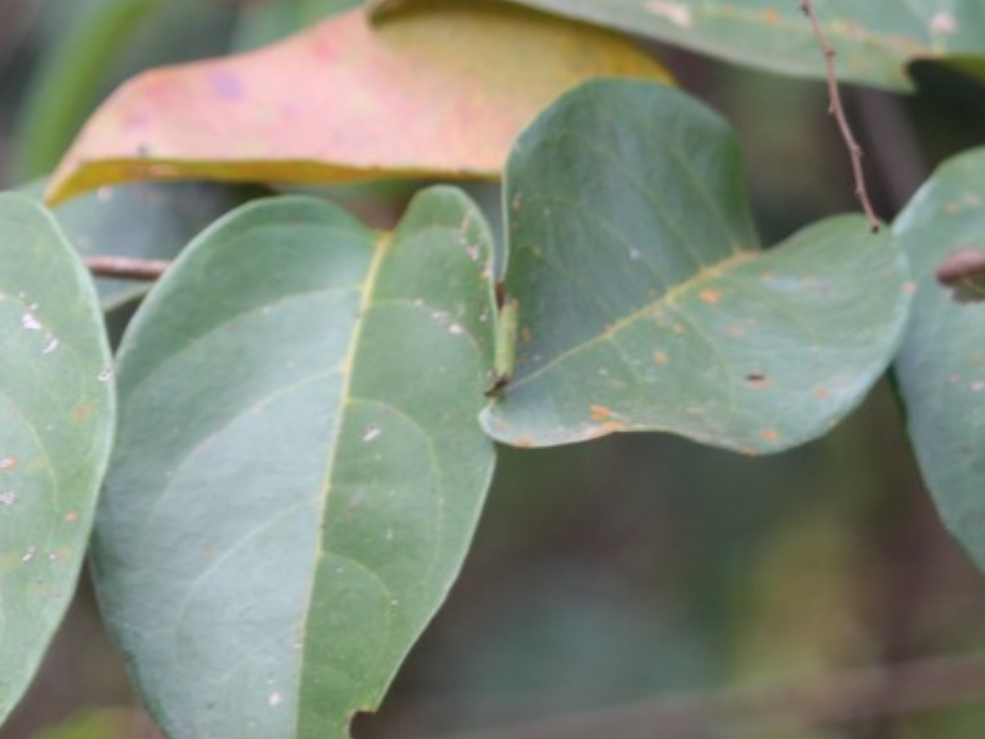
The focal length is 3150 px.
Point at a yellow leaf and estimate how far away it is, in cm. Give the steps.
Pixel: (352, 100)
Opposite edges: (68, 150), (640, 49)
Apparent size = √((640 − 68)² + (150 − 49)²) = 581 px
Physical size ≈ 6.8 cm
Depth = focal length × physical size ÷ apparent size = 3150 × 6.8 ÷ 581 = 36.9 cm
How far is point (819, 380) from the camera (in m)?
0.313
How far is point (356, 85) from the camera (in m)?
0.371
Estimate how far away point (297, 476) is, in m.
0.318
